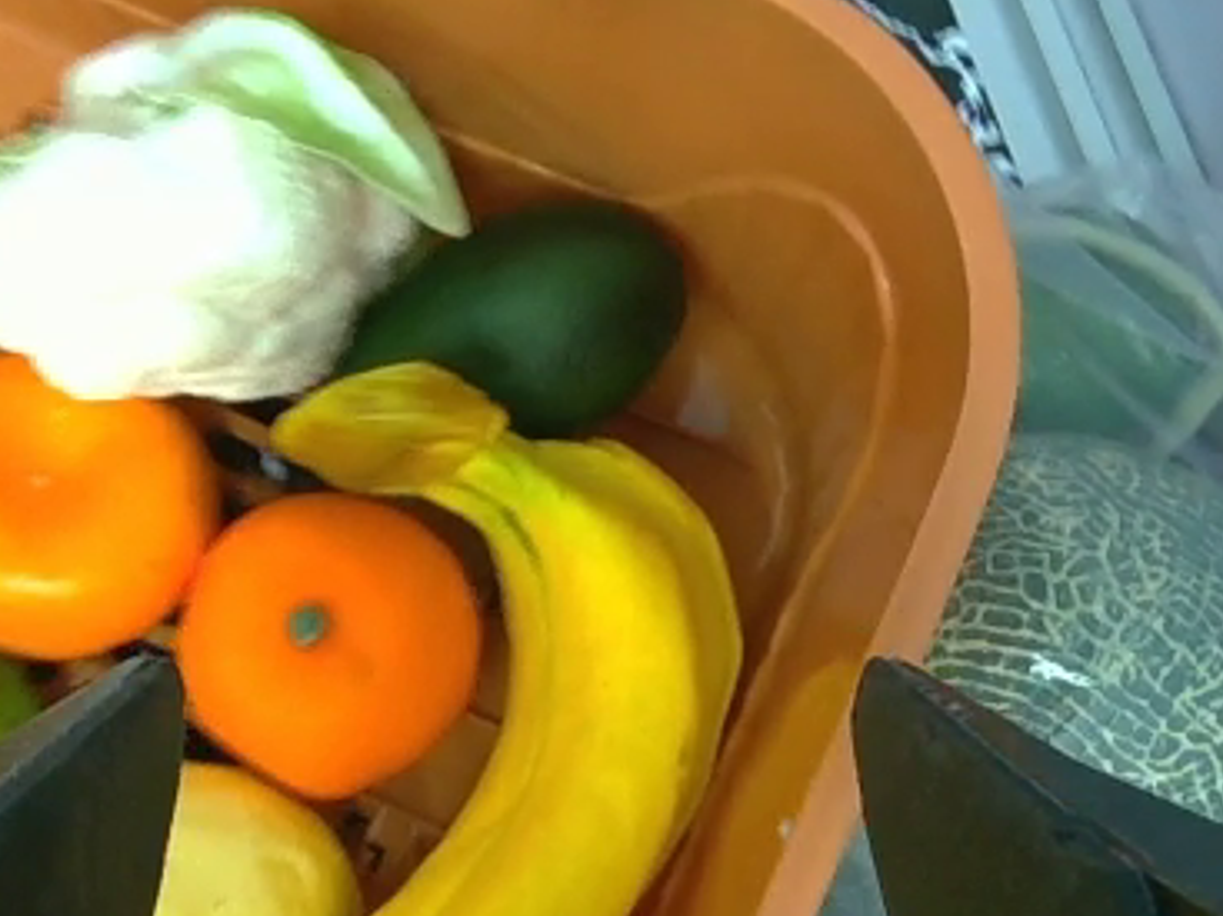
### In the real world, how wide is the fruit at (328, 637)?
7.3 centimeters

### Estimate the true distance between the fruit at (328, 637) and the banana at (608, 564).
6.8 centimeters

